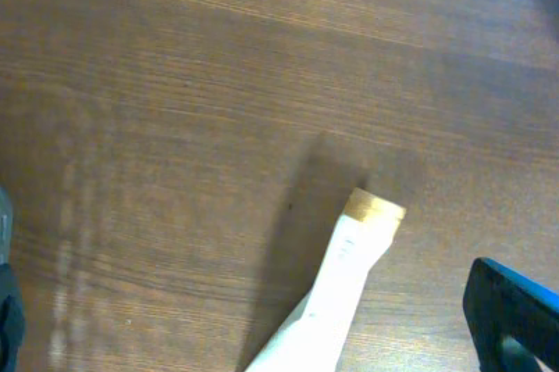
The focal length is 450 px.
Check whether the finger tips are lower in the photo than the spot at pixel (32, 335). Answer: Nope.
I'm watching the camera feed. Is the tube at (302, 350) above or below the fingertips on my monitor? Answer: Below.
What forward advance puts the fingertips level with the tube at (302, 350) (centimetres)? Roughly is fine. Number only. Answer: 20
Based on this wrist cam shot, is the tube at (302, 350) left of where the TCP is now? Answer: Nope.
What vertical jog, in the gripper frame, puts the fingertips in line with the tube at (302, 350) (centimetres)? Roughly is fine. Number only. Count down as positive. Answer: 29
